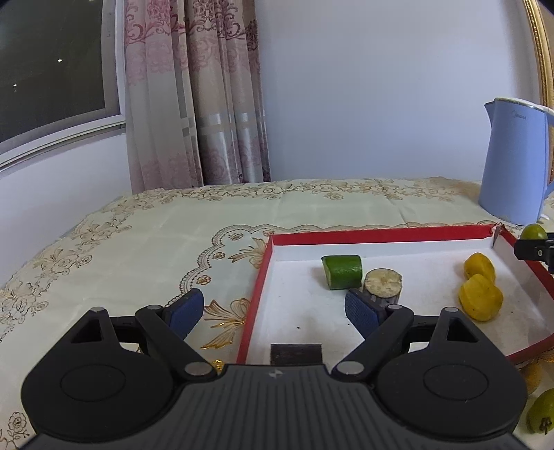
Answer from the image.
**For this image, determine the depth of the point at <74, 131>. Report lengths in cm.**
Somewhere near 62.8 cm.

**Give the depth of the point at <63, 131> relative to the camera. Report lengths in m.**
Somewhere near 0.595 m.

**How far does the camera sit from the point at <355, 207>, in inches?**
The depth is 17.0 in.

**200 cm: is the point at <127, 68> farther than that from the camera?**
Nope

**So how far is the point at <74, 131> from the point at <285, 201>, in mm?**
My estimate is 759 mm.

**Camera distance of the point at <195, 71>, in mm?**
The depth is 741 mm.

